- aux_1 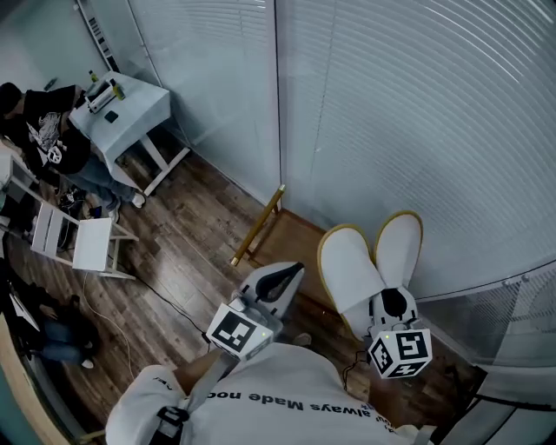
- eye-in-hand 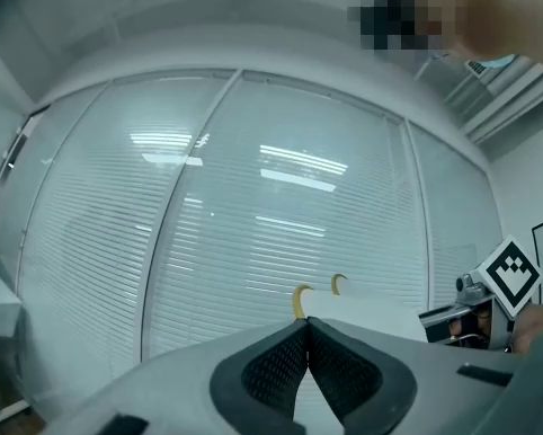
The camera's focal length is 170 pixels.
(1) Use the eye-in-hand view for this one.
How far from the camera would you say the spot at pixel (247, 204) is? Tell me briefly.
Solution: Somewhere near 57.3 cm.
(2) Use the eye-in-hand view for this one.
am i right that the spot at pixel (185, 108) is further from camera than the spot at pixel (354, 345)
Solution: yes
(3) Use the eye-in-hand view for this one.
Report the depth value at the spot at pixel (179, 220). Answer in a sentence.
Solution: The camera is 54.9 cm from the spot at pixel (179, 220).
